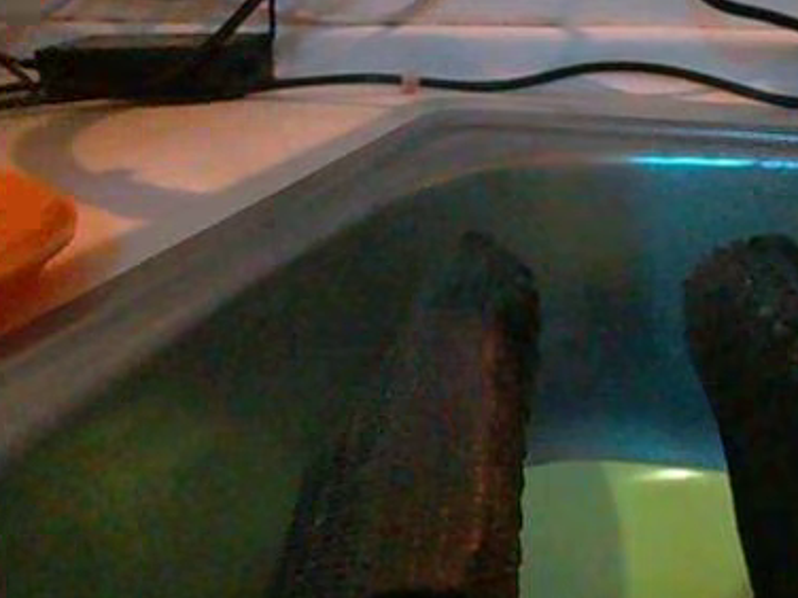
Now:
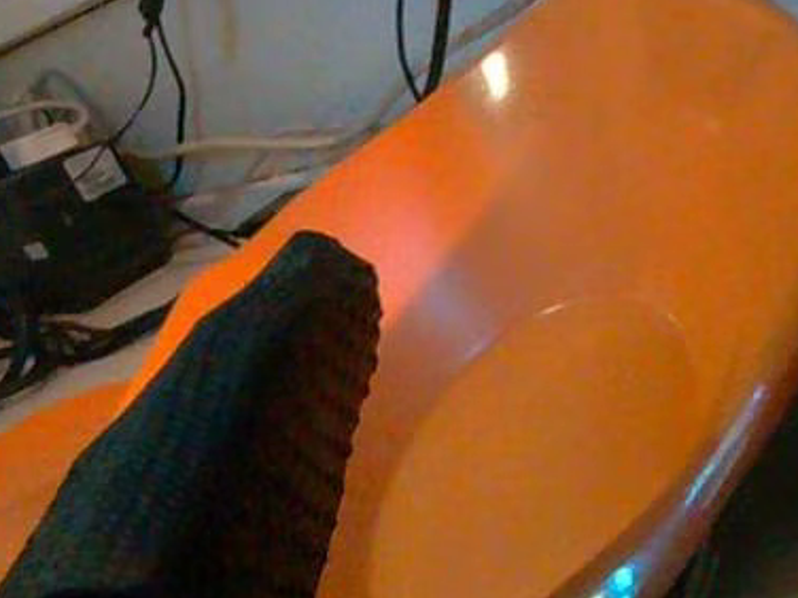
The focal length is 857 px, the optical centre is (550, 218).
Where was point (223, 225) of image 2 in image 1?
[14, 53]
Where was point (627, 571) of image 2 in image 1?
moved
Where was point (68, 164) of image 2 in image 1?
out of view
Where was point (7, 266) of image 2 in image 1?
out of view
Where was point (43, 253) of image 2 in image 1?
out of view
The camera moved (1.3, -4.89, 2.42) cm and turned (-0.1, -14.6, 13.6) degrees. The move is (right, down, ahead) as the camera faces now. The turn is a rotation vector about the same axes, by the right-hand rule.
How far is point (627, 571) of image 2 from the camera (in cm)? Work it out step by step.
Same point in image 1: it moved, so can't triangulate
Depth ≈ 8.3 cm
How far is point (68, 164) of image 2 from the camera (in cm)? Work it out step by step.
Same point in image 1: out of view, so can't triangulate
Depth ≈ 63.9 cm
